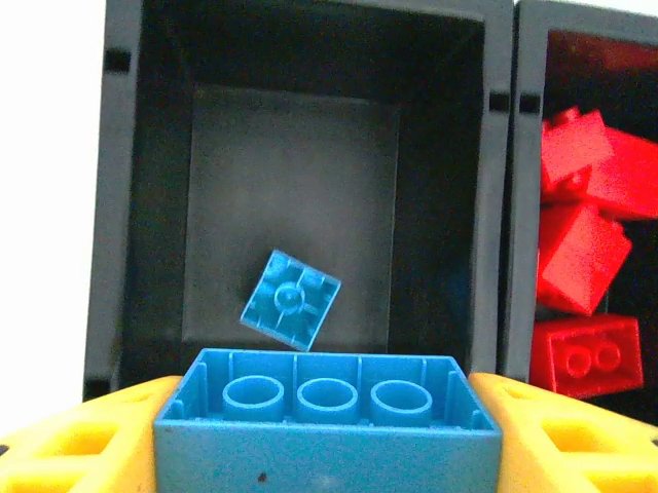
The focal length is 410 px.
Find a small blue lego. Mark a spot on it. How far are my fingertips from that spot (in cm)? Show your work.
Where the fingertips would meet: at (326, 400), depth ≈ 9.3 cm
Small blue lego: at (291, 299), depth ≈ 17.3 cm
Forward = object depth - fingertip depth = 17.3 - 9.3 = 8.0 cm
Right of the fingertips ≈ -1.4 cm
Down from the fingertips ≈ -1.3 cm
Total distance = sqrt(forward^2 + right^2 + down^2) = sqrt(8.0^2 + (-1.4)^2 + (-1.3)^2) = 8.2 cm
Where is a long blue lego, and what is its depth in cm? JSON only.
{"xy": [327, 421], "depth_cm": 8.2}
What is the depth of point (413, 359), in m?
0.10
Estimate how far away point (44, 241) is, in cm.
17.9
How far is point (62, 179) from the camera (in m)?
0.18
